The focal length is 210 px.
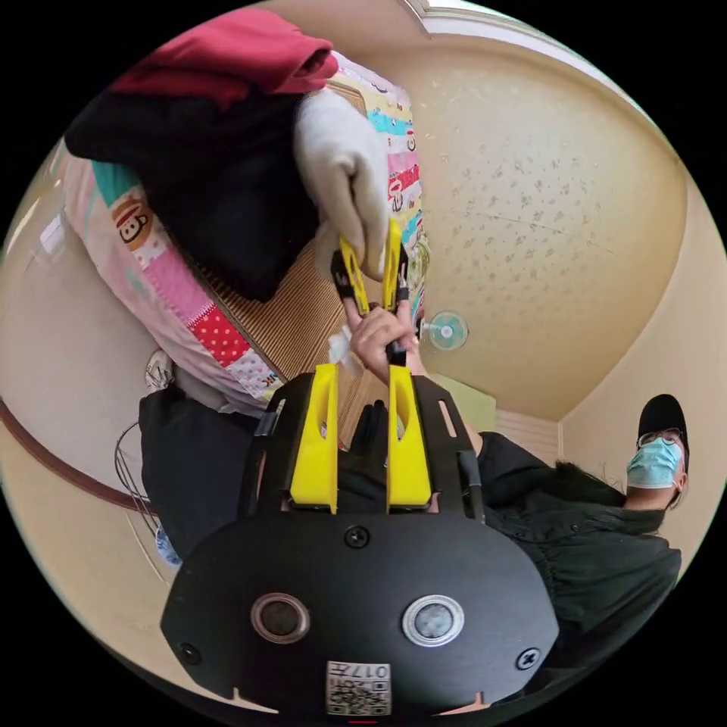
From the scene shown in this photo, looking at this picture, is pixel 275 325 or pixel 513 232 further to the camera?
pixel 513 232

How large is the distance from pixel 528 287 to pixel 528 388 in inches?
55.67

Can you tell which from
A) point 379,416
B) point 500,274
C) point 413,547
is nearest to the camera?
point 413,547

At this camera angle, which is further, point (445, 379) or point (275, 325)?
point (445, 379)

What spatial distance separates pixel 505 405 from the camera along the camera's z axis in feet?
8.688

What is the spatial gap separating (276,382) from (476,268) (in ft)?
5.430

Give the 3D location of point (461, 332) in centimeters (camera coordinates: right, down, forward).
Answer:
(78.2, -30.7, 168.4)

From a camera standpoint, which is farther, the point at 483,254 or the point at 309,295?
the point at 483,254

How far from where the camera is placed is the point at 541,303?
1384 millimetres

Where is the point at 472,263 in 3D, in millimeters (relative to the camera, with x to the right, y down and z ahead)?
(807, -815, 1422)

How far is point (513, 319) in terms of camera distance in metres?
1.638

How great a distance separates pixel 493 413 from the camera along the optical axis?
2.438 m

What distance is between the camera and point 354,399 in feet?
2.796

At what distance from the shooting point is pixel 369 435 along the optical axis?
934 millimetres

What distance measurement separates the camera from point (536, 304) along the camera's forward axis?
1422 mm

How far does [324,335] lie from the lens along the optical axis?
0.585 metres

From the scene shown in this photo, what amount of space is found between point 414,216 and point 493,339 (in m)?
1.401

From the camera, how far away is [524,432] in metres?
2.484

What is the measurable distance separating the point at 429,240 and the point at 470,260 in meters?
0.352

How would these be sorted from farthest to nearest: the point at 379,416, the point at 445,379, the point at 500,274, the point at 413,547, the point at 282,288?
1. the point at 445,379
2. the point at 500,274
3. the point at 379,416
4. the point at 282,288
5. the point at 413,547

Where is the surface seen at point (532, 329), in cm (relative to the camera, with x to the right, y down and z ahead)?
(151.4, -37.1, 160.7)

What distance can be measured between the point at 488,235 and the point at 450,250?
31.9 centimetres

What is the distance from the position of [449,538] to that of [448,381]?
2.736 meters
